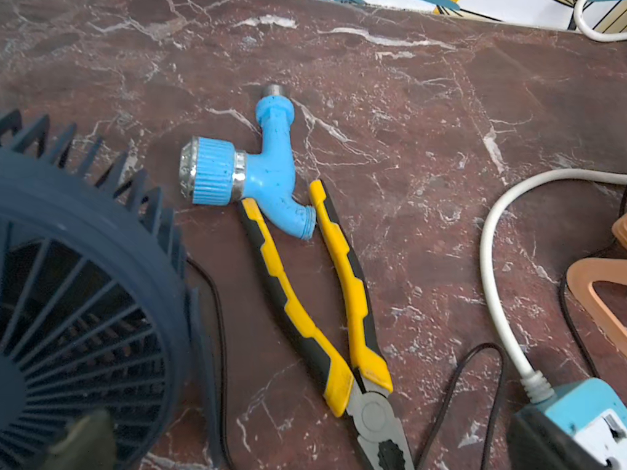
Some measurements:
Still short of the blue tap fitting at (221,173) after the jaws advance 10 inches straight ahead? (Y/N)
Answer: N
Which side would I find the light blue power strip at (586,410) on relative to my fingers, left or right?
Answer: right
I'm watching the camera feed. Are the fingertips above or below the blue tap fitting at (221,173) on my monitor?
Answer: below
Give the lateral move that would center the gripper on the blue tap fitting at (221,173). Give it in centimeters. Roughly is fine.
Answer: 5 centimeters left
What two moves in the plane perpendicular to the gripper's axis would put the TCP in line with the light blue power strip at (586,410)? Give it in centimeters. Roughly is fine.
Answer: 14 centimeters right, 9 centimeters down
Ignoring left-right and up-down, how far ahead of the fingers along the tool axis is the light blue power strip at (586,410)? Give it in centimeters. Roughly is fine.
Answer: 7 centimeters
